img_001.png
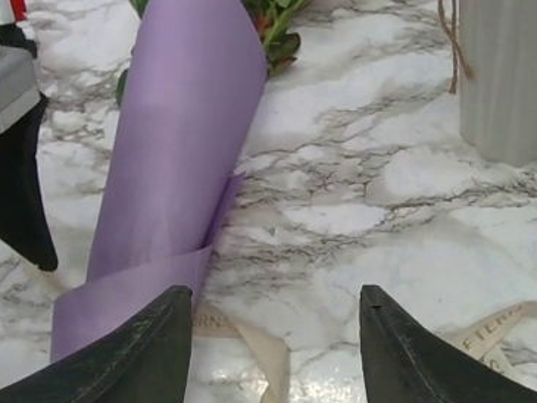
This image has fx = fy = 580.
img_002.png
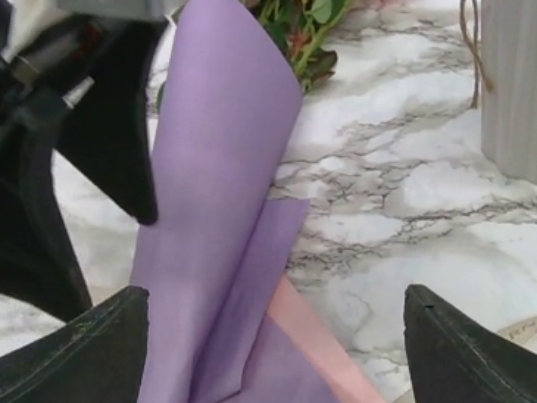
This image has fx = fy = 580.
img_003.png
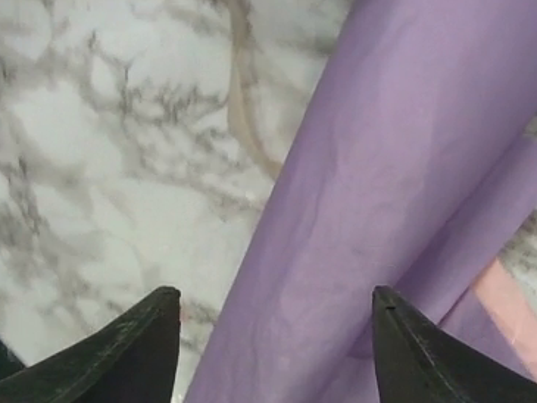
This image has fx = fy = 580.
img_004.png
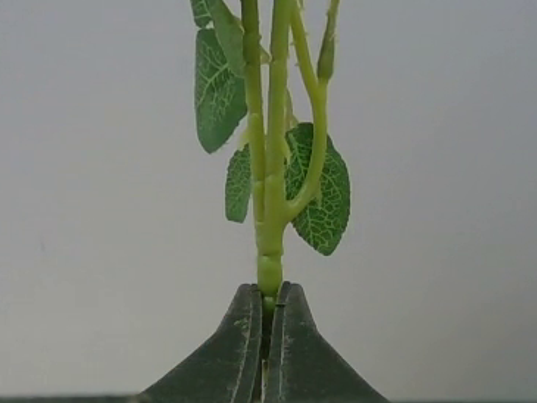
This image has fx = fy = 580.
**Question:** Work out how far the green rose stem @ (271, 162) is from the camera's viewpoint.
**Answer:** 135 millimetres.

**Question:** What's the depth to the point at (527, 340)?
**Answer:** The depth is 557 millimetres.

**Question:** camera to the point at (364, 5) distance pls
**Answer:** Approximately 440 millimetres.

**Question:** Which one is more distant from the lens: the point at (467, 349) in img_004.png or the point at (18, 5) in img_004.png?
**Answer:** That's the point at (467, 349) in img_004.png.

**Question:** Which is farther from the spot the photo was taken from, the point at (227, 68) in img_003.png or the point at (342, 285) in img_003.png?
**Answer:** The point at (227, 68) in img_003.png is the more distant one.

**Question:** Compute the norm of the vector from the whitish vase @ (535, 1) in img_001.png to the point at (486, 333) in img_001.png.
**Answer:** Roughly 201 millimetres in a straight line.

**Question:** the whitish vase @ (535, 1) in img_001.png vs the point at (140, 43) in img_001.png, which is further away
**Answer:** The more distant is the point at (140, 43) in img_001.png.

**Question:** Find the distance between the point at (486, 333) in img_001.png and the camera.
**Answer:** The depth is 360 millimetres.

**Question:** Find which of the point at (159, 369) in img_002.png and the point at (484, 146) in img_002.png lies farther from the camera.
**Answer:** I'd go with the point at (484, 146) in img_002.png.

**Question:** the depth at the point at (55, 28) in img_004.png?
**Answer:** Maybe 430 millimetres.

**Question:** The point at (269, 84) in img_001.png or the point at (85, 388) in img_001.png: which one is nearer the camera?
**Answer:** That's the point at (85, 388) in img_001.png.

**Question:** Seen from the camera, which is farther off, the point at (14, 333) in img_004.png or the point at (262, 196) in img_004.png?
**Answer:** I'd go with the point at (14, 333) in img_004.png.

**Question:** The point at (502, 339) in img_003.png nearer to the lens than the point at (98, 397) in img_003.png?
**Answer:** No

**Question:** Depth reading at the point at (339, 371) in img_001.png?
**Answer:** It's roughly 376 millimetres from the lens.

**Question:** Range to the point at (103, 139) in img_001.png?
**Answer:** That's 531 millimetres.

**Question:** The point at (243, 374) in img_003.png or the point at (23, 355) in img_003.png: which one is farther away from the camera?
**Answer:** The more distant is the point at (23, 355) in img_003.png.

